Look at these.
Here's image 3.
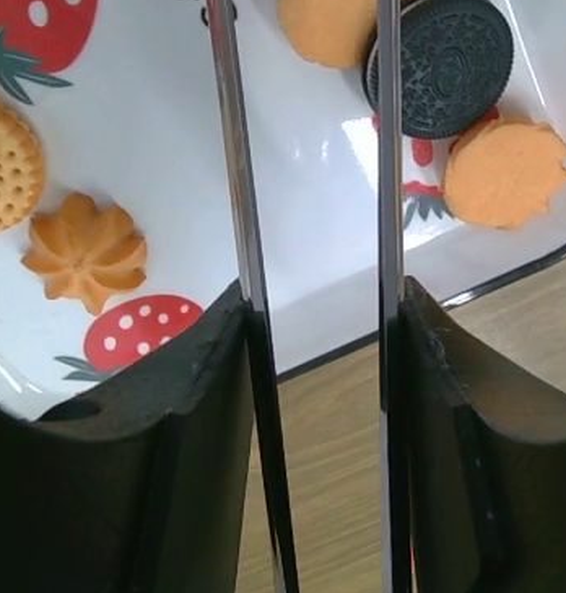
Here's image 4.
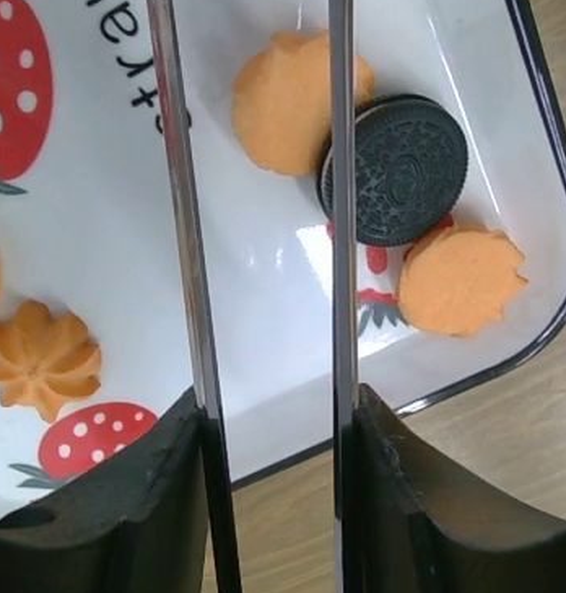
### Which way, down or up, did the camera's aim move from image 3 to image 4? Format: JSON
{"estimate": "up"}

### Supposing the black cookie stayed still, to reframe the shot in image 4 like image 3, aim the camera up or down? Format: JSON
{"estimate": "down"}

